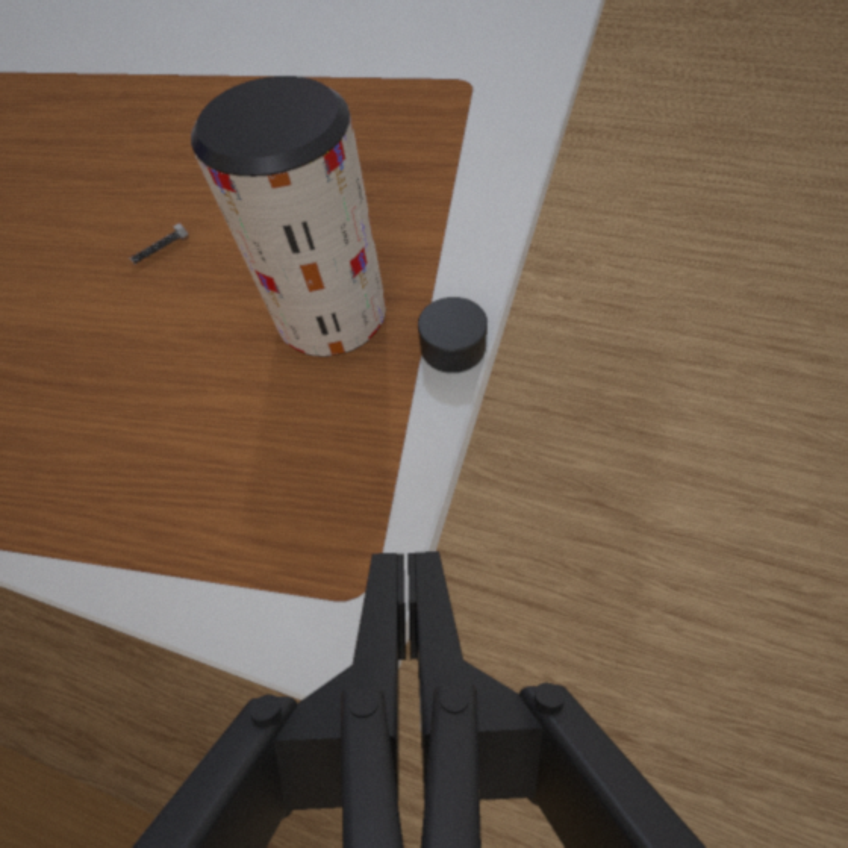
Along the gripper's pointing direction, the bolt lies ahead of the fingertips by 275 millimetres.
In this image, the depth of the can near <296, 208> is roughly 211 millimetres.
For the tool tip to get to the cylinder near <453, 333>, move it 28 millimetres right, 23 millimetres up and 170 millimetres forward.
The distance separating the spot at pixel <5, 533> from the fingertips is 245 millimetres.
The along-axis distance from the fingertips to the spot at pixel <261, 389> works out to 180 millimetres.
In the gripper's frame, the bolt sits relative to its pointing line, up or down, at 63 millimetres up.
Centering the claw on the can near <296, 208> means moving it 42 millimetres left and 84 millimetres up.
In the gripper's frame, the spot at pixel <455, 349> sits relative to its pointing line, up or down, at 17 millimetres up.
